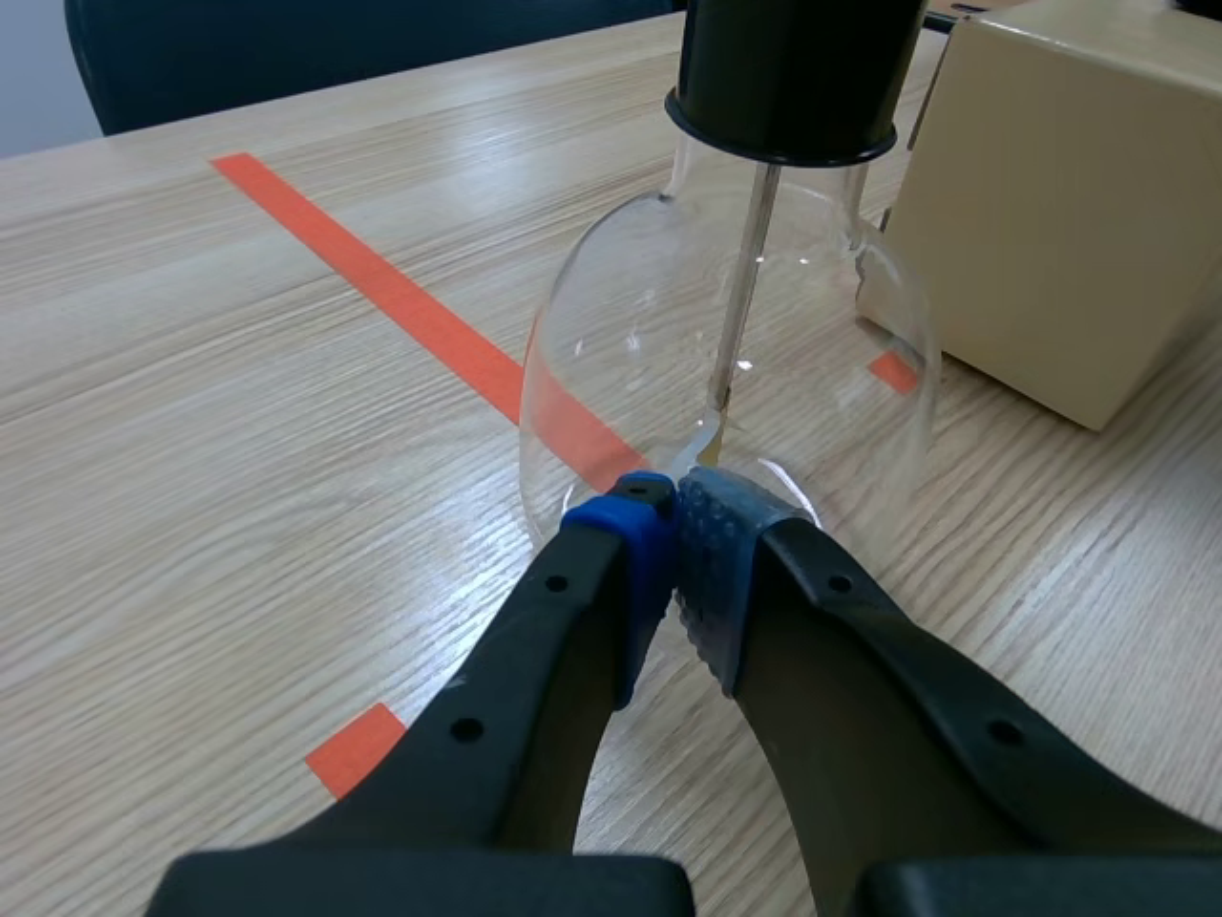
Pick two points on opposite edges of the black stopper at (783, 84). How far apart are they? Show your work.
Real span ≈ 3.5 cm
Edges: (678, 84), (900, 84)
Apparent span = 900 − 678 = 222 px
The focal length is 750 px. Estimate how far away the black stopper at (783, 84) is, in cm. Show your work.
Depth = focal length × real span / apparent span = 750 × 3.5 / 222 = 11.8 cm
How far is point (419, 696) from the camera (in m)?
0.176
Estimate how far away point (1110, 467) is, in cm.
24.0
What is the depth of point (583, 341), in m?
0.145
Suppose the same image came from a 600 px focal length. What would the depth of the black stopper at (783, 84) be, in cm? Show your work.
Depth = focal length × real span / apparent span = 600 × 3.5 / 222 = 9.5 cm
